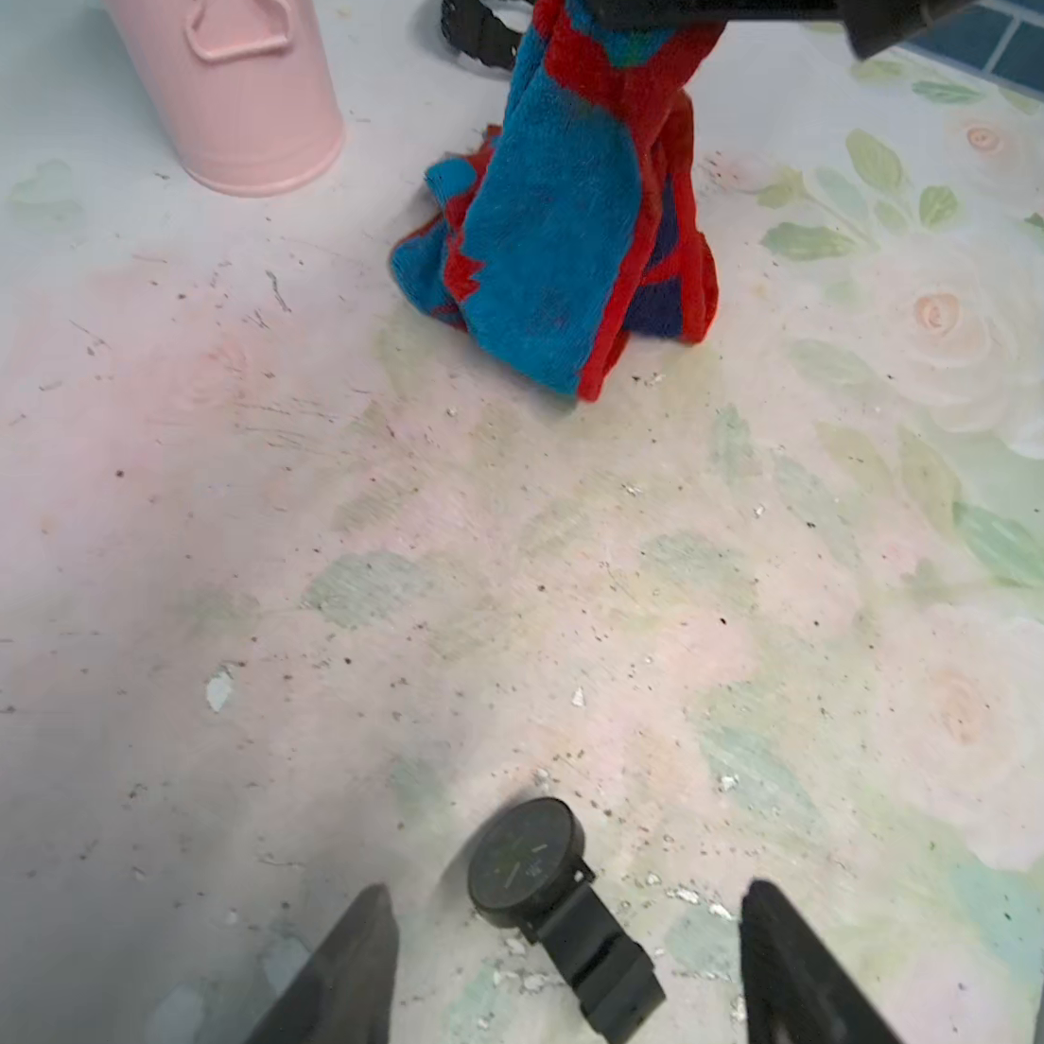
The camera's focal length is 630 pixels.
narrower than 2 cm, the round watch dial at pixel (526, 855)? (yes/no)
No.
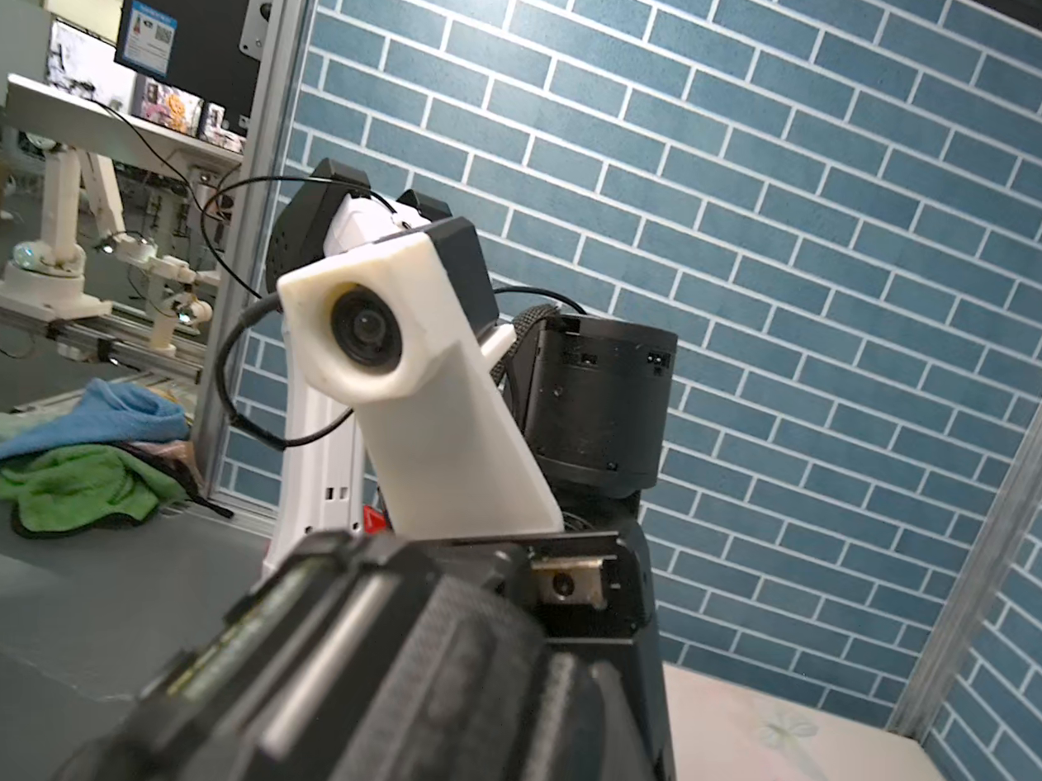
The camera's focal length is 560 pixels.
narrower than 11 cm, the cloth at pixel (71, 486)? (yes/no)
Yes.
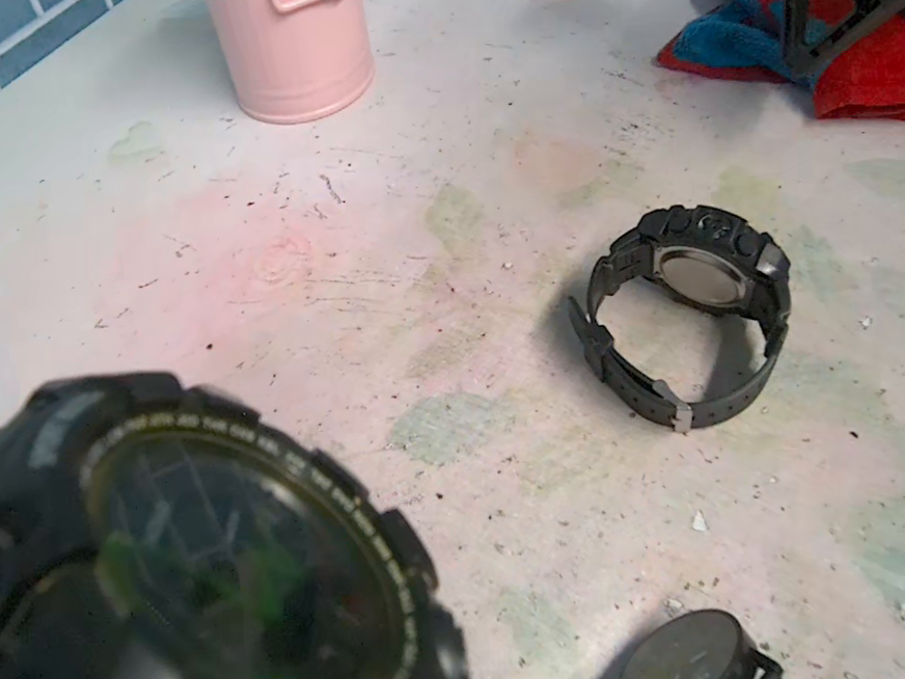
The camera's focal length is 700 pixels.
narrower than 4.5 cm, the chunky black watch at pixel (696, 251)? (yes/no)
No.
